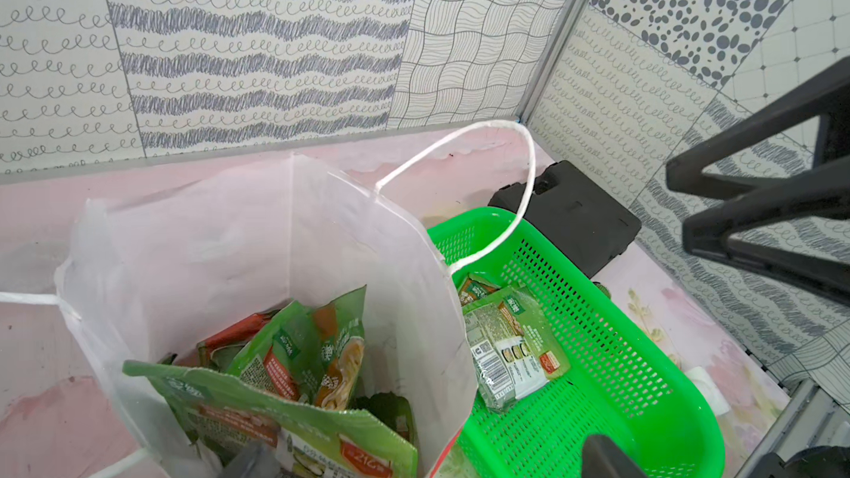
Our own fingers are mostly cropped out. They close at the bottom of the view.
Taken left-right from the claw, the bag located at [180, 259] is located 17.5 cm to the left.
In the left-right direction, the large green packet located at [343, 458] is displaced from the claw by 3.9 cm to the left.
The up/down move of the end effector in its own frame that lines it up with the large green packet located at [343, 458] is 8.2 cm down.
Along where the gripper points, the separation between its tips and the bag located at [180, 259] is 18.2 cm.
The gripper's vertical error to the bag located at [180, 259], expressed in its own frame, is 5.6 cm down.
